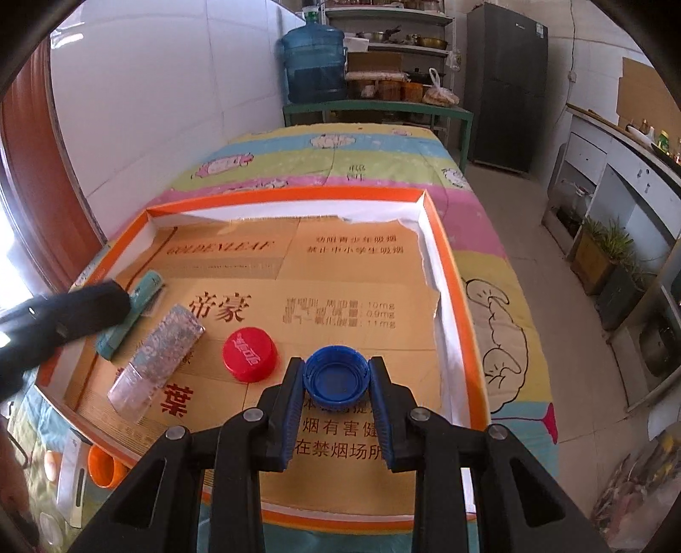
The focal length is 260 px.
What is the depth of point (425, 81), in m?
1.442
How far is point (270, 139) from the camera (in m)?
0.477
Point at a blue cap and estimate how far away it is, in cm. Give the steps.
Location: (335, 374)
Edge pixels: (336, 345), (336, 411)
Size in pixels = 411 - 345 = 66 px
Real size ~ 3.1 cm
Distance from the camera = focal length * real size / size in pixels = 260 * 3.1 / 66 = 12.2 cm
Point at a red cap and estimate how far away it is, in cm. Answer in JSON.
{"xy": [250, 353], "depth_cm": 12.8}
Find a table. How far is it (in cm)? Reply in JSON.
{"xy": [375, 158], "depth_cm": 34.8}
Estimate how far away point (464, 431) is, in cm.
7.0
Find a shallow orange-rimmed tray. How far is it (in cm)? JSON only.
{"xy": [443, 238], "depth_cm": 15.7}
